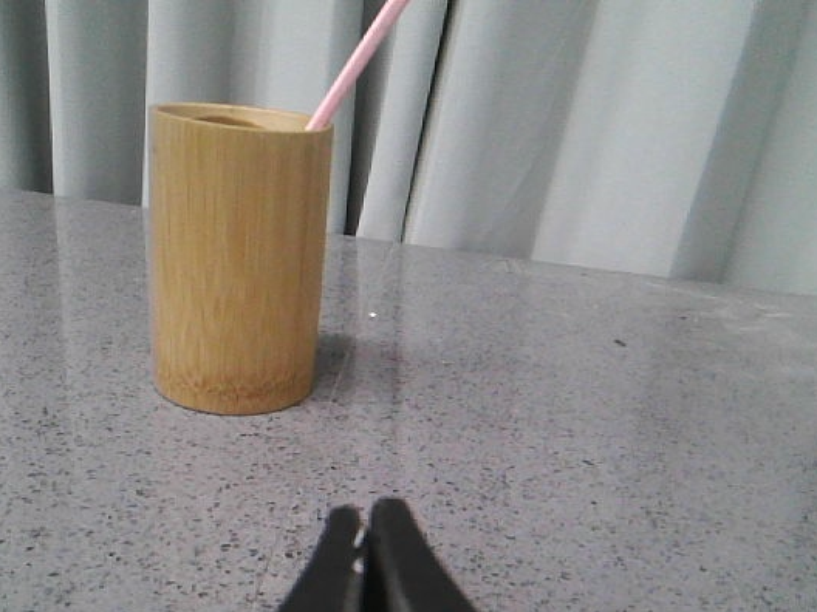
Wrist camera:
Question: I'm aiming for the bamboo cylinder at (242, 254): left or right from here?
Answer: Pretty sure it's left.

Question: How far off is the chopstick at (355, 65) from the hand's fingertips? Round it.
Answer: 0.27 m.

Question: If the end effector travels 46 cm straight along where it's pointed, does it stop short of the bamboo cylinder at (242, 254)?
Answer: No

